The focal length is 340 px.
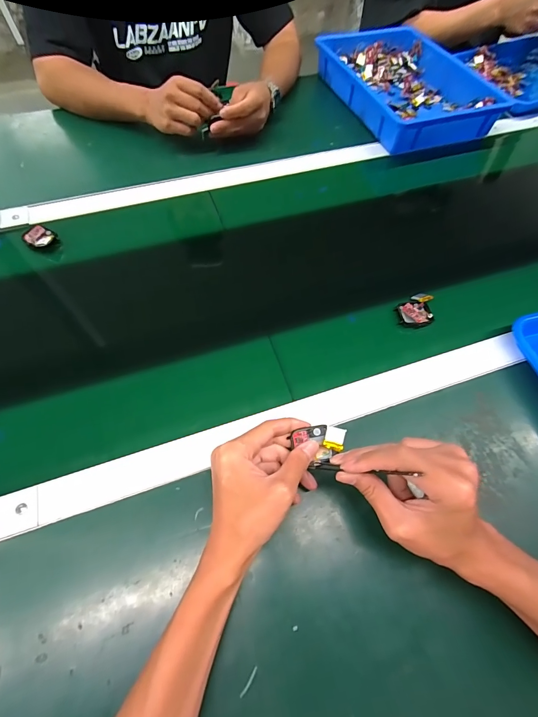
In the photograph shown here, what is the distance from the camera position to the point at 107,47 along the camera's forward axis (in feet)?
2.239

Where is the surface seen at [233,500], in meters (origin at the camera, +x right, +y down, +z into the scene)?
(-0.030, 0.119, 0.284)

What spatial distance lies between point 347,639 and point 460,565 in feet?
0.388

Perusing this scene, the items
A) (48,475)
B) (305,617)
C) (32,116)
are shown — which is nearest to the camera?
(305,617)

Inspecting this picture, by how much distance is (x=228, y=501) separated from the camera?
285 mm

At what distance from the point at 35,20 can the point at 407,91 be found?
71.9 cm

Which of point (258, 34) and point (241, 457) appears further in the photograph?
point (258, 34)

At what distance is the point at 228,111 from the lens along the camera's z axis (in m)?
0.565

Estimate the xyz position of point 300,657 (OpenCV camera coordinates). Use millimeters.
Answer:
(27, 255, 289)

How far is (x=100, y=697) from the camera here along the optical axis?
0.886ft

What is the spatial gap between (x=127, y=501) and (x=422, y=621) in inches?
11.64

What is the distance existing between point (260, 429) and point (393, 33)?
3.061 feet

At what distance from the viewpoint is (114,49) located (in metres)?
0.688

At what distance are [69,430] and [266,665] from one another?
0.997 ft

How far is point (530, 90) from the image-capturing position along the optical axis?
0.752 m

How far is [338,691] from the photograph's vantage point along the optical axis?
0.280 m

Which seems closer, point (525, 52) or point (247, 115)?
point (247, 115)

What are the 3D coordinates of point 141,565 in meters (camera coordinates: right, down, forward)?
(-0.120, 0.194, 0.318)

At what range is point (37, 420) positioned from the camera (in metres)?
0.382

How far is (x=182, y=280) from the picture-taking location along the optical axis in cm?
99.6

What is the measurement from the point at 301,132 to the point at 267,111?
0.305 feet

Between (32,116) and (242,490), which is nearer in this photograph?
(242,490)

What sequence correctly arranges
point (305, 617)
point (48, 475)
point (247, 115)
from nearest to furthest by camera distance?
point (305, 617) < point (48, 475) < point (247, 115)
